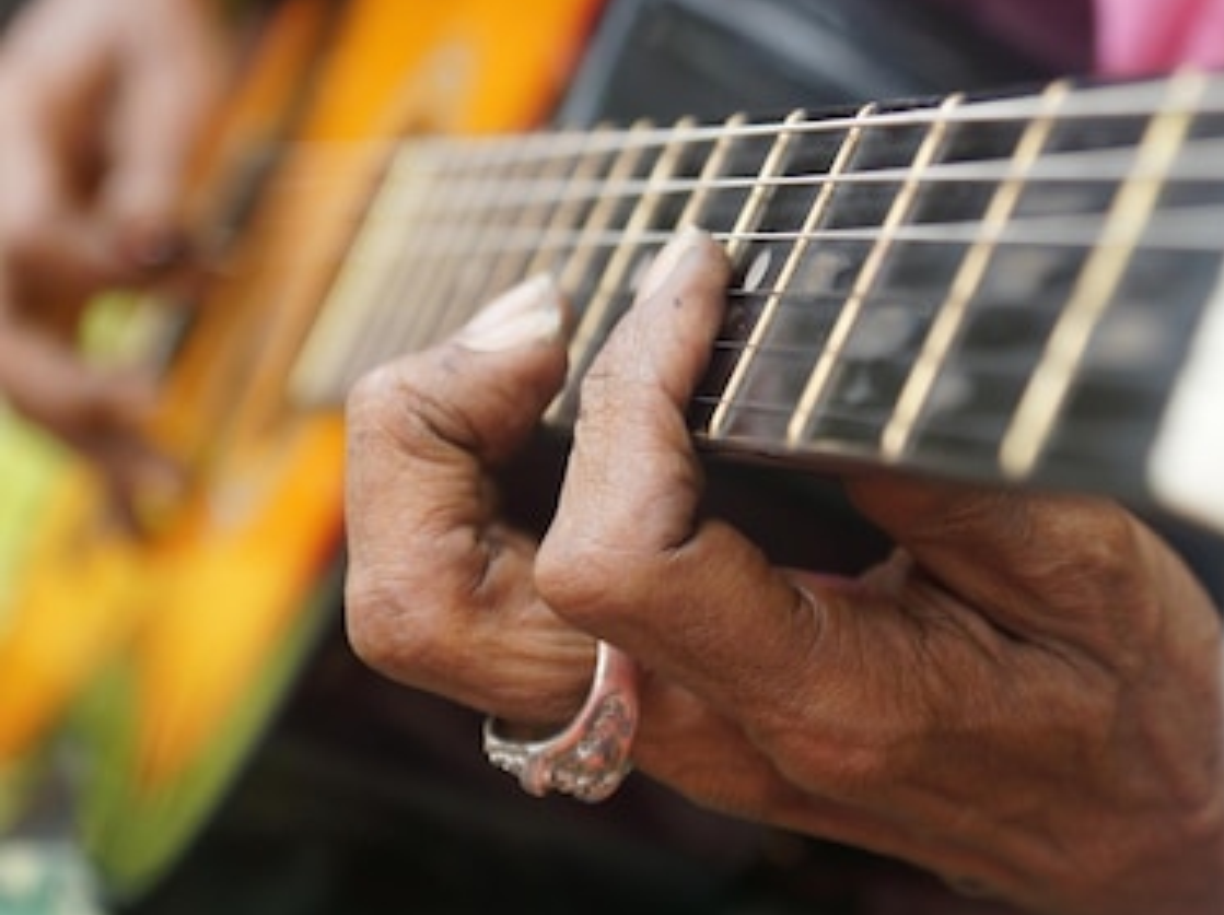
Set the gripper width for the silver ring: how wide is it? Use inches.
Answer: 0.8 in
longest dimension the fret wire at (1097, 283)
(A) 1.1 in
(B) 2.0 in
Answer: B
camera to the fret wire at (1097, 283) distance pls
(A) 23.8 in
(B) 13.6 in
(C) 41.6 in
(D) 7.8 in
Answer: B
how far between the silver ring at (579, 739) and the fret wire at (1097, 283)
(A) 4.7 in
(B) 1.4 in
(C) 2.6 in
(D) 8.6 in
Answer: A
